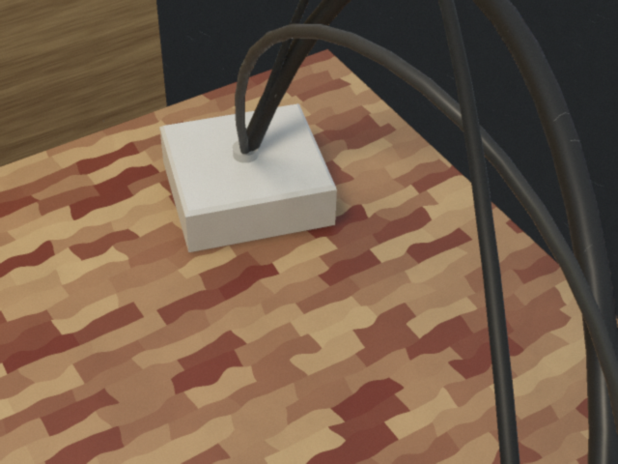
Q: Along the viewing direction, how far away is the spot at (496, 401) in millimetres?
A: 225
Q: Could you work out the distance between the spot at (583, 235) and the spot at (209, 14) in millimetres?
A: 1961
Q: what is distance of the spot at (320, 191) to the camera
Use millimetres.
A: 538
